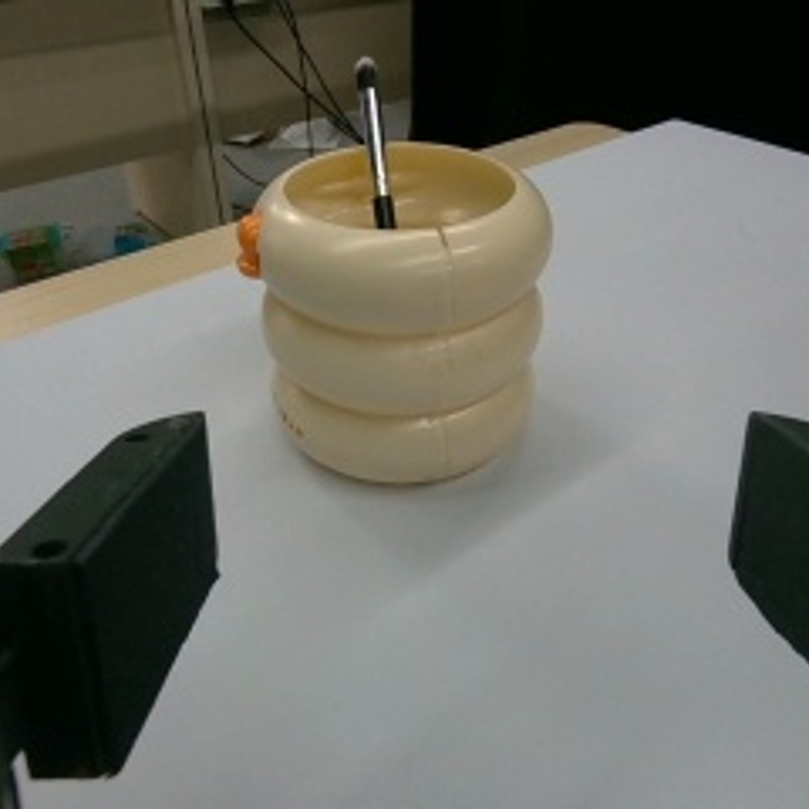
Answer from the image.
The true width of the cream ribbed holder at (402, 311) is 9.5 centimeters.
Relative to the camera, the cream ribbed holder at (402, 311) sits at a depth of 21.9 centimeters.
